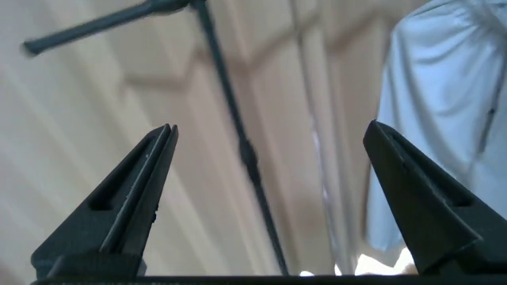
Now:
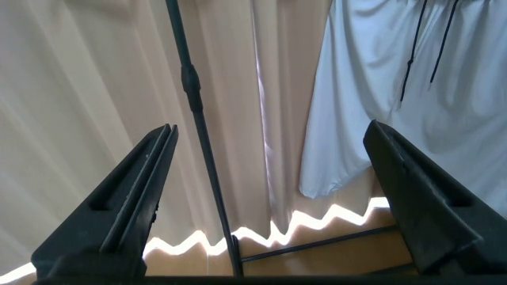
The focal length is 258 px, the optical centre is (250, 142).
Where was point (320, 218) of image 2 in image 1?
[392, 265]
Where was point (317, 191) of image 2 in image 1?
[387, 243]
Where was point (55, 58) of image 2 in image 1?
[125, 131]
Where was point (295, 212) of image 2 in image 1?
[361, 257]
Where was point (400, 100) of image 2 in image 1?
[480, 151]
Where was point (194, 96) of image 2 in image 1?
[250, 168]
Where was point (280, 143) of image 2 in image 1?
[339, 193]
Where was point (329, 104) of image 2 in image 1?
hidden
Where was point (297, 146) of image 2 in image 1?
[358, 193]
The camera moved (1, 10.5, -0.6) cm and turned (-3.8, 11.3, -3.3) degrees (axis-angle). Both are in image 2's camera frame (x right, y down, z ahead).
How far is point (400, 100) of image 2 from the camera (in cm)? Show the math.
Same point in image 1: (480, 151)
Lens distortion: too large to triangulate
Estimated depth ~ 61.3 cm
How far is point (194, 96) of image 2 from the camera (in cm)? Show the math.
Same point in image 1: (250, 168)
Lens distortion: small
Corrected for the turn = (250, 168) rotated by (3.8, -11.3, 3.3) degrees = (198, 150)
Disparity in y = 150 - 96 = 54 px
Pixels from centre = 150 - 142 = 8 px
Depth = (focal length * move down - pixels from centre * move ahead) / disparity = (258 * 10.5 - 8 * (-0.6)) / 54 = (2709 - (-4.8)) / 54 = 2713.8 / 54 = 50.3 cm
